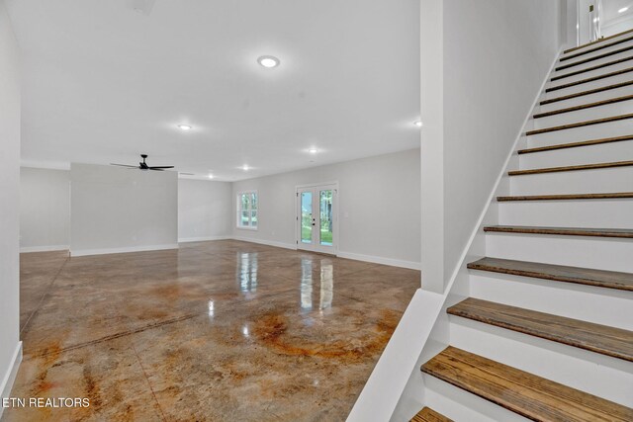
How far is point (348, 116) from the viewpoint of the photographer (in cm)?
401

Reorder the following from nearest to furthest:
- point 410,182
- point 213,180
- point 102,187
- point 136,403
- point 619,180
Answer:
1. point 619,180
2. point 136,403
3. point 410,182
4. point 102,187
5. point 213,180

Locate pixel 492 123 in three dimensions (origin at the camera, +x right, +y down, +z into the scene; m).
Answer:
(1.08, -0.54, 1.75)

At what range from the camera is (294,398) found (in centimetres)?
192

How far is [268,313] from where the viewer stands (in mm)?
3449

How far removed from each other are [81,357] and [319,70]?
3316 millimetres

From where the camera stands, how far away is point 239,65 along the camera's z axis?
8.55 ft

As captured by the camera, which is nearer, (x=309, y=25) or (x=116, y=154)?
(x=309, y=25)

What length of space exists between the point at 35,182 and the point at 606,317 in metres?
12.2

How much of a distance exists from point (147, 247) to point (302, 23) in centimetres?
882

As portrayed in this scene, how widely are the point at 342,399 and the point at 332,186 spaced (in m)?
6.39

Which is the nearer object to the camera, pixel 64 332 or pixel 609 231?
pixel 609 231

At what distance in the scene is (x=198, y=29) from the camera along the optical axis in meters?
2.09

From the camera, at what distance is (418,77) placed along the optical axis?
2848 millimetres

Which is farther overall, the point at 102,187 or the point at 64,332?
the point at 102,187

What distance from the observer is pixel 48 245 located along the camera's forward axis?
878cm

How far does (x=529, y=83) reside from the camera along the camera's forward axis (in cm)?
242

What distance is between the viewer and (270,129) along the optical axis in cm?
469

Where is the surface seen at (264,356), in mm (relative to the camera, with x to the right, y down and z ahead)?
(-448, 1255, 2455)

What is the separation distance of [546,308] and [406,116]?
10.8 ft

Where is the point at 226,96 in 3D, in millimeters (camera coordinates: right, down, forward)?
(-1054, -1336, 3311)

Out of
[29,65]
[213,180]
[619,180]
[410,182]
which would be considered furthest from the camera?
[213,180]

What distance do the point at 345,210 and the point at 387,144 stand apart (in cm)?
238
